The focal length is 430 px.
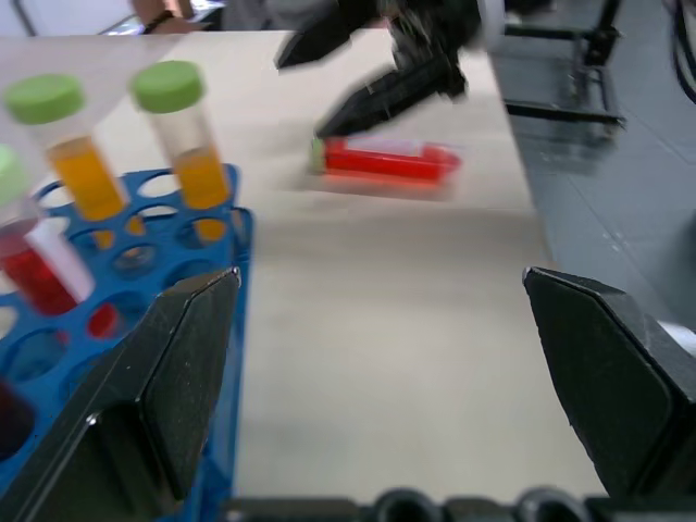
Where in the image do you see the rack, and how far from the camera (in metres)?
(65, 358), 0.183 metres

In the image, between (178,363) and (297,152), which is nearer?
(178,363)

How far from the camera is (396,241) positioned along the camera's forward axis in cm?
28.5

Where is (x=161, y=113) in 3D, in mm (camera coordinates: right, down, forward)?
(-91, -73, 208)

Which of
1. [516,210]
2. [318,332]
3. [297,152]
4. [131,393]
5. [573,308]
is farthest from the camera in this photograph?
[297,152]

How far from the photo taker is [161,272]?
21.6 cm

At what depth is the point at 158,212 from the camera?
25.5cm

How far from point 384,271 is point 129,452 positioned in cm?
21.3

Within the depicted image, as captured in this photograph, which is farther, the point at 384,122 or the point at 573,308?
the point at 384,122

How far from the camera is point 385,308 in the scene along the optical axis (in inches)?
9.66

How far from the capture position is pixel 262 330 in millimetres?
241

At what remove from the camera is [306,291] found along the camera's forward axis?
25.8 centimetres

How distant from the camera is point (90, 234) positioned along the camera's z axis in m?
0.245

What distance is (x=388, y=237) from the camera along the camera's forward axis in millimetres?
288

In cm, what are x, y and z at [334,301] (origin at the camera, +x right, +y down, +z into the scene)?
(-0.8, 2.3, 25.1)

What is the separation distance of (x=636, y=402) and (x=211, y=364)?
2.85 inches

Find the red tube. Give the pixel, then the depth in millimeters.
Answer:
(385, 161), 320 millimeters

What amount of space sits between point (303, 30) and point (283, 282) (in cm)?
15.8

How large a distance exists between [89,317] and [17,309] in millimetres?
34
